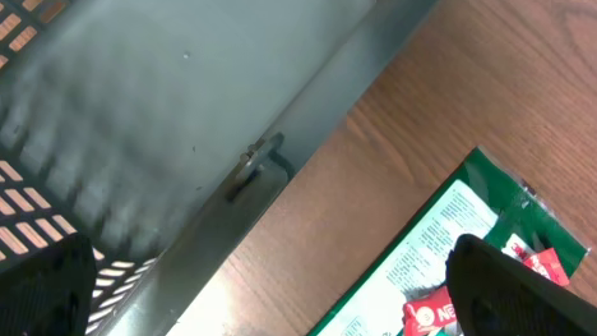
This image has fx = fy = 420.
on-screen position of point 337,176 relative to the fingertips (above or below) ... Above.
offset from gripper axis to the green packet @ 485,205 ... Right by 21.0 centimeters / down by 18.5 centimeters.
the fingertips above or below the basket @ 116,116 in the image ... Below.
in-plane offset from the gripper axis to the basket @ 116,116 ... Left by 14.7 centimeters / down by 10.9 centimeters.
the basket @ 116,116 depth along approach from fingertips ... 28.6 centimeters.
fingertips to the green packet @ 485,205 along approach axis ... 24.8 centimeters.
